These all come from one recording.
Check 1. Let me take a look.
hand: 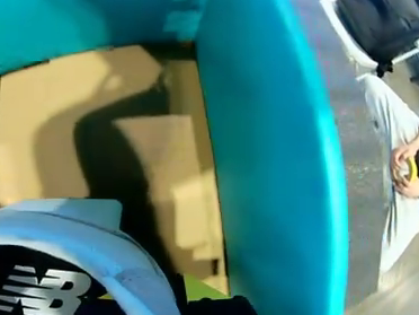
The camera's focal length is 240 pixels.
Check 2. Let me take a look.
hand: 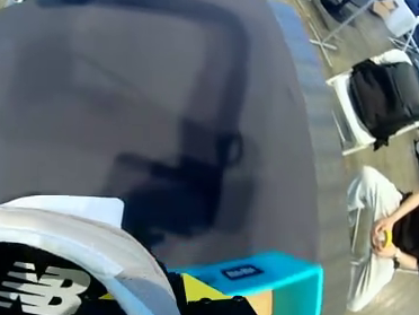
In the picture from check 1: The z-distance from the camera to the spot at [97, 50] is 0.201 meters.
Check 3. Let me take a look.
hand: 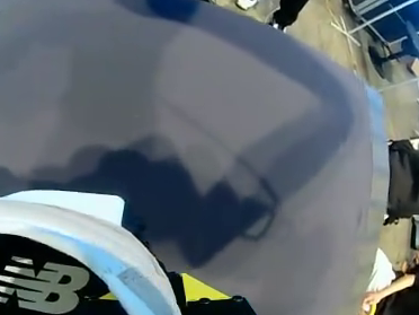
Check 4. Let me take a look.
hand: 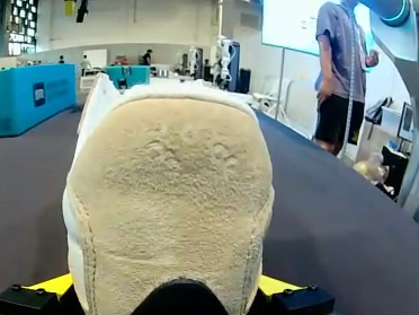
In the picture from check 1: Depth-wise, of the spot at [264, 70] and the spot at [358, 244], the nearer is the spot at [264, 70].
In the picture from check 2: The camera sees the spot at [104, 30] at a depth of 0.413 meters.
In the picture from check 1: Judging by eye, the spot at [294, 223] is 0.104 meters from the camera.
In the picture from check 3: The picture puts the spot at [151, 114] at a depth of 0.302 meters.
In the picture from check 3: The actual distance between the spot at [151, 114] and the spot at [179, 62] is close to 0.091 meters.
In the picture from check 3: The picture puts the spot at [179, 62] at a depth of 0.324 meters.
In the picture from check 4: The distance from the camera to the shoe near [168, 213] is 0.063 meters.
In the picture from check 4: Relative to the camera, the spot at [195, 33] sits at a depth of 5.616 meters.
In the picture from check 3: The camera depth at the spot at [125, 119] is 0.289 meters.
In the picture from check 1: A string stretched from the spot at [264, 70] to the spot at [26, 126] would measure 0.203 meters.
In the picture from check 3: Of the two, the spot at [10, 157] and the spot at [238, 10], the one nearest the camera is the spot at [10, 157].
